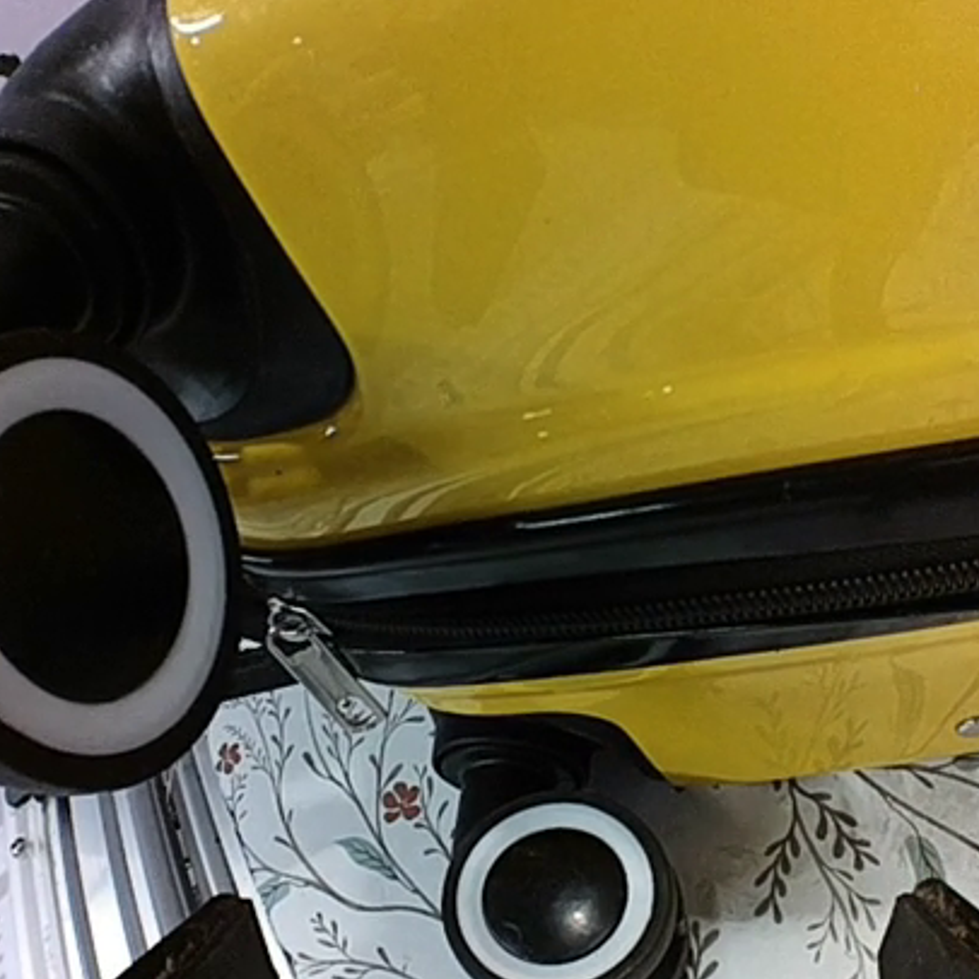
Tool tip moves 0.02 meters along its heading. Still short of the luggage at 719,367 afterwards? -> Yes.
Depth estimate for the wheel at 44,550, please. -> Close to 0.08 meters.
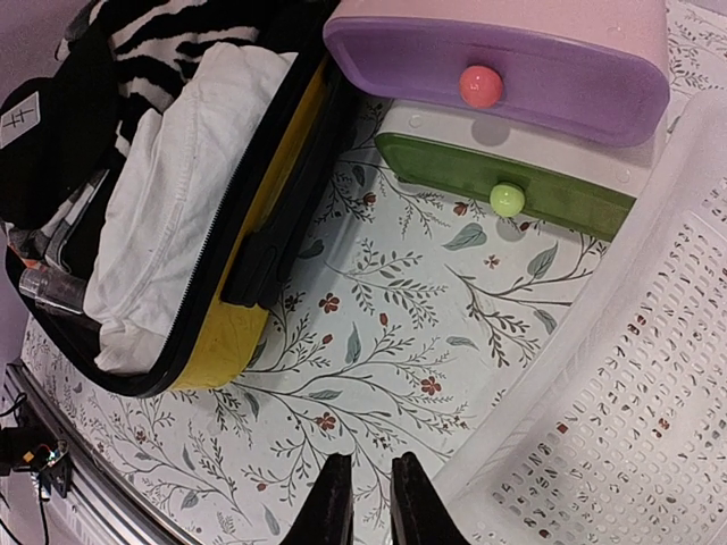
Tool tip moves 0.5 meters along its heading. Still short of the black cap at 59,122 afterwards? -> No.
